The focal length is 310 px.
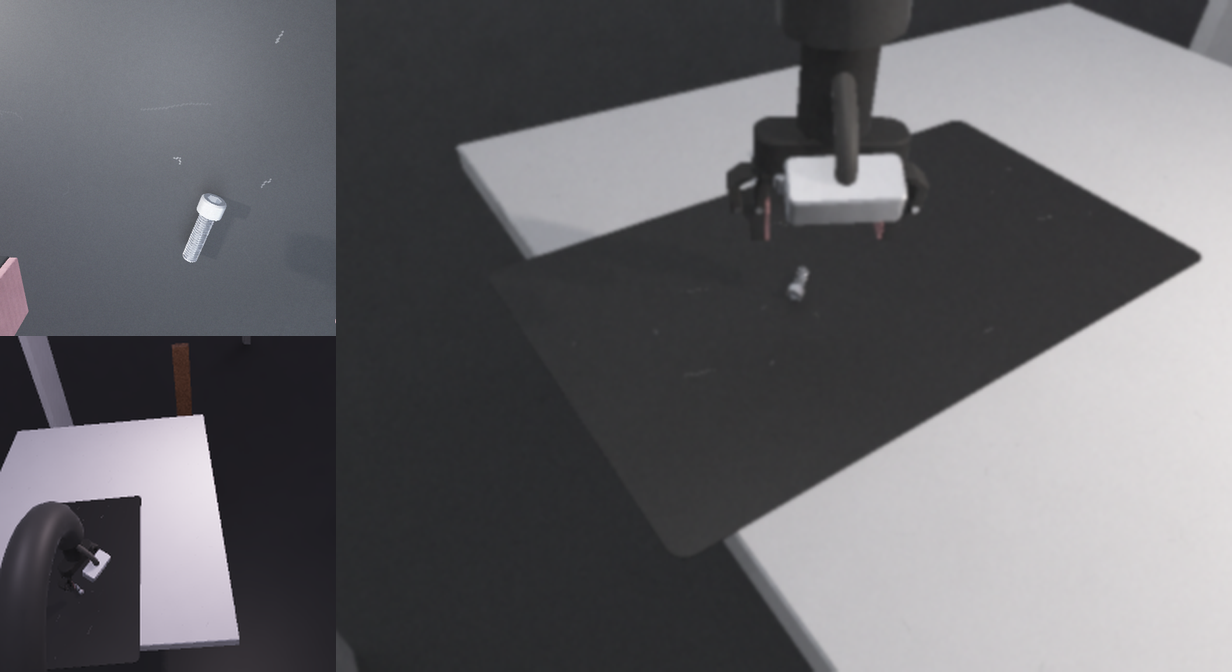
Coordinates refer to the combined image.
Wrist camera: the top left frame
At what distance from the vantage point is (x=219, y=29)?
0.12 m

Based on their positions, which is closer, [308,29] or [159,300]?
[308,29]

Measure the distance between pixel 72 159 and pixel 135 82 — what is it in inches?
1.86

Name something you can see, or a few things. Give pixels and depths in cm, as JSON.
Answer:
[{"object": "bolt", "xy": [204, 224], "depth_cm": 14.7}]

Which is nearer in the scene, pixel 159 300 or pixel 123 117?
pixel 123 117

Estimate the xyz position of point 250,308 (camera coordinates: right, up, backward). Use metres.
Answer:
(0.047, -0.080, -0.177)

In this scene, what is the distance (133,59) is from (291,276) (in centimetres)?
13.6

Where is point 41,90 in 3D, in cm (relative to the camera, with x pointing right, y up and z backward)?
(-5.5, 3.4, -13.7)

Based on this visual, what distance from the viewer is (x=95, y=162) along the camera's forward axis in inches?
5.83

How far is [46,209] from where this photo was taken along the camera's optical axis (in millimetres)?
159

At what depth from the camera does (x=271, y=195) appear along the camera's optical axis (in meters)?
0.15

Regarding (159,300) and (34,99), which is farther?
(159,300)

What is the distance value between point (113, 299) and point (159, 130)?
0.10 metres

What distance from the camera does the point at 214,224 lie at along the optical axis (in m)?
0.16

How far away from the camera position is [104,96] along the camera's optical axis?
13.6 centimetres

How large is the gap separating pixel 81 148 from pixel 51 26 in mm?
52

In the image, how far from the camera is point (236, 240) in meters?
0.16

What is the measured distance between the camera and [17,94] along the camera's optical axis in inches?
5.42
